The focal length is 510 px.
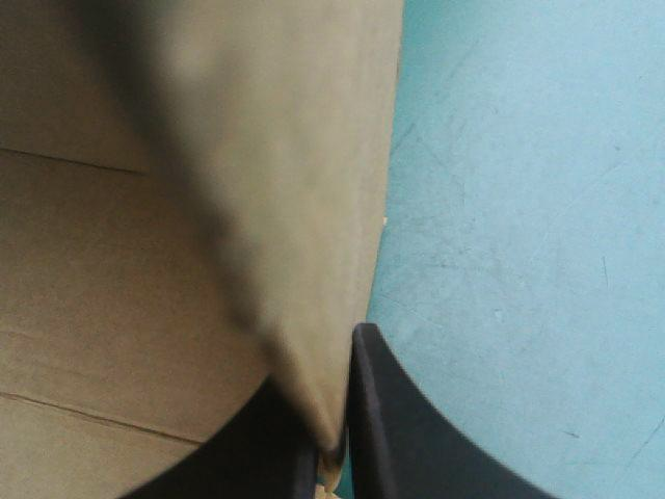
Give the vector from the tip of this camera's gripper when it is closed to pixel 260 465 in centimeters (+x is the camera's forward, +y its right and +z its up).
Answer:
(-5.7, -1.0, 0.2)

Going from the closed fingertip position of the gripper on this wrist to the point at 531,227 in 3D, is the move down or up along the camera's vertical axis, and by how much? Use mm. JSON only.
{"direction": "up", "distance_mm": 31}

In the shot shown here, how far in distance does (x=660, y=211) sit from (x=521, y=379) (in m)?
0.092

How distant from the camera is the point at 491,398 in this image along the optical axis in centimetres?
19.3

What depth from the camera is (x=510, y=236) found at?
213mm

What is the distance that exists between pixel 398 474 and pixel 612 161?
202mm

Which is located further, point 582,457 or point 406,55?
point 406,55

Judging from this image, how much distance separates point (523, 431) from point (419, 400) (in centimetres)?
12.6

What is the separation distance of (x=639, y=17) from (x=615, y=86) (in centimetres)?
4.1

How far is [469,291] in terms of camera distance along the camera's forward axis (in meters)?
0.207

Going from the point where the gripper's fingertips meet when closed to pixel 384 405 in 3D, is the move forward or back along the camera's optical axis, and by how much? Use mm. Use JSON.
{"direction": "back", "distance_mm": 39}

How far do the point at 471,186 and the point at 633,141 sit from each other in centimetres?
7.3

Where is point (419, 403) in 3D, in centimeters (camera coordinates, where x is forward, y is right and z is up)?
(8.5, 1.5, -2.9)

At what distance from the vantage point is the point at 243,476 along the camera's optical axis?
0.206 feet

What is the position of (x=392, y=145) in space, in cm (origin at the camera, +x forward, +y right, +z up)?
(23.1, 2.8, 3.6)

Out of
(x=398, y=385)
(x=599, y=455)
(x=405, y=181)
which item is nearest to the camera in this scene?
(x=398, y=385)

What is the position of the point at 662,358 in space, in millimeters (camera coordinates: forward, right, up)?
(194, 124, -50)

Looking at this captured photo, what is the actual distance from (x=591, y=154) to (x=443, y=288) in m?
0.089

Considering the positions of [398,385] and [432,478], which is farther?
[398,385]

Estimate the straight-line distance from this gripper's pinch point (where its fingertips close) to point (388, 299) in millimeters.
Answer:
88

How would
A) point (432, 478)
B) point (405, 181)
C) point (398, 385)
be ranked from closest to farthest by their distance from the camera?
point (432, 478) < point (398, 385) < point (405, 181)

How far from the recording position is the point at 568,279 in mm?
206

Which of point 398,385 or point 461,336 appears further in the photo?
point 461,336

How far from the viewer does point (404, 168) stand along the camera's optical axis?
22.7 cm

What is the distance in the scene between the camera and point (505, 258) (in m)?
0.211

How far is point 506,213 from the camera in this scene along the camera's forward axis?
0.217 meters

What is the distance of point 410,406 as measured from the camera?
8.3 centimetres
